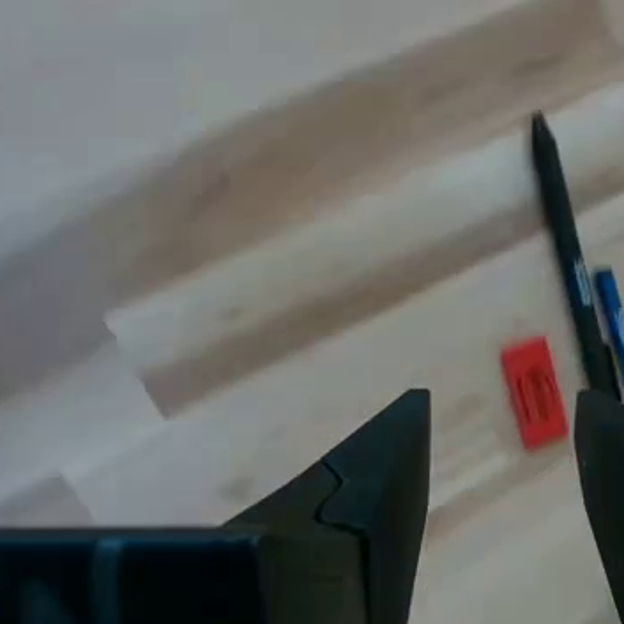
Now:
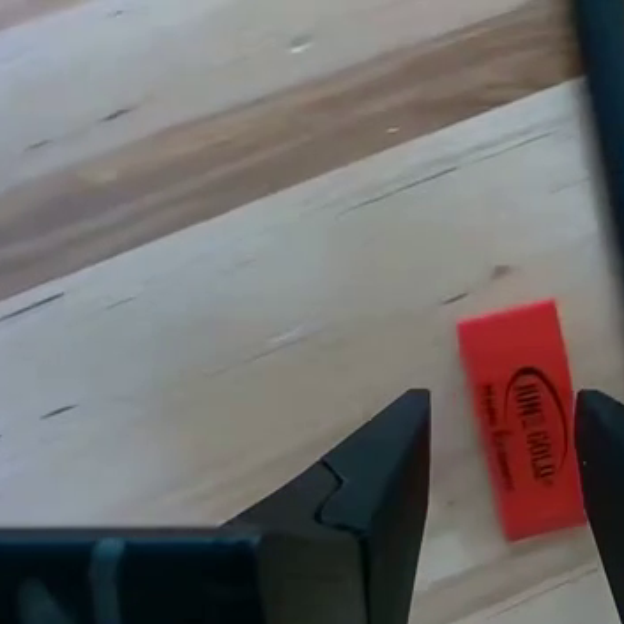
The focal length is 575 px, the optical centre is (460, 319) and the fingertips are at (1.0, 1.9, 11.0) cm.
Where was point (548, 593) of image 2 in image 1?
[553, 470]
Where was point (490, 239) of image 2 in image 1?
[513, 308]
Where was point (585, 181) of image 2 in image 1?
[553, 280]
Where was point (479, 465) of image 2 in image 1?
[511, 413]
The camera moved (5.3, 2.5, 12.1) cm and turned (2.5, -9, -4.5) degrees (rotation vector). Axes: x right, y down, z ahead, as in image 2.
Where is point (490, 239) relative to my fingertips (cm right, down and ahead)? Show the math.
Same point in image 1: (513, 308)
Lens distortion: small
Corrected for the turn = (513, 308) rotated by (-2.5, 9, 4.5) degrees = (606, 341)
Parallax in x = 606 - 490 = 116 px
Pixels from centre = 606 - 460 = 146 px
Depth = (focal length * move right - pixels from centre * move ahead) / parallax = (575 * 5.3 - 146 * 12.1) / 116 = (3047.5 - 1766.6) / 116 = 1280.9 / 116 = 11.0 cm
Right of the camera = (x - centre x) * depth / focal length = (490 - 460) * 11.0 / 575 = 0.6 cm
Down from the camera = (y - centre y) * depth / focal length = (239 - 319) * 11.0 / 575 = -1.5 cm
Offset = (right, down, depth) - fingertips = (0.6, -1.5, 11.0) - (1.0, 1.9, 11.0) = (-0.4, -3.4, 0.0) cm
Would the fingertips close on that exact spot? no
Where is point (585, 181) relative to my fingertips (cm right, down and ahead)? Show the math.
Same point in image 1: (553, 280)
Lens distortion: small
Corrected for the turn = (553, 280) rotated by (-2.5, 9, 4.5) degrees = (651, 315)
Parallax in y = 315 - 181 = 134 px
Pixels from centre = 315 - 319 = -4 px
Depth = (focal length * move down - pixels from centre * move ahead) / parallax = (575 * 2.5 - (-4) * 12.1) / 134 = (1437.5 - (-48.4)) / 134 = 1485.9 / 134 = 11.1 cm
Right of the camera = (x - centre x) * depth / focal length = (585 - 460) * 11.1 / 575 = 2.4 cm
Down from the camera = (y - centre y) * depth / focal length = (181 - 319) * 11.1 / 575 = -2.7 cm
Offset = (right, down, depth) - fingertips = (2.4, -2.7, 11.1) - (1.0, 1.9, 11.0) = (1.4, -4.6, 0.1) cm
Would the fingertips close on that exact spot? no
